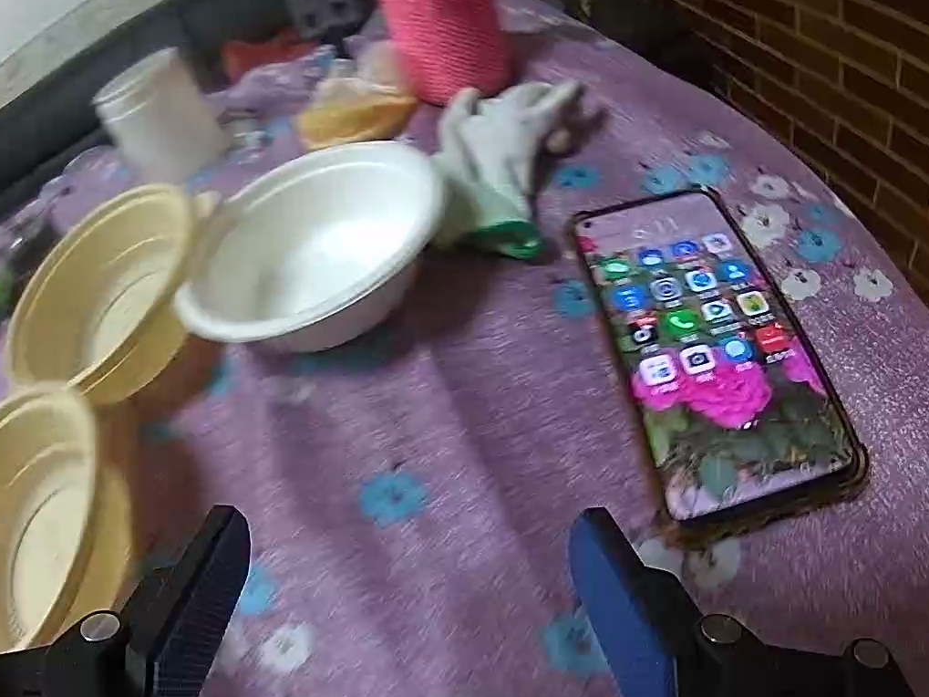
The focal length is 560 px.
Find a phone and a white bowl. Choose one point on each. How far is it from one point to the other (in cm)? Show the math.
Phone: pixel (742, 417), depth ≈ 16.3 cm
White bowl: pixel (306, 256), depth ≈ 28.7 cm
Gap in the image plane ≈ 18.1 cm
Depth gap = 28.7 − 16.3 = 12.4 cm
Straight-line distance = √(gap in the image plane² + depth gap²) = √(18.1² + 12.4²) = 21.9 cm
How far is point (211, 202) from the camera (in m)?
0.274
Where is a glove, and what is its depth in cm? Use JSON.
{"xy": [494, 140], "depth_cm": 27.8}
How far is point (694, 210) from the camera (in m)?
0.226
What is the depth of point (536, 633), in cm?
15.2
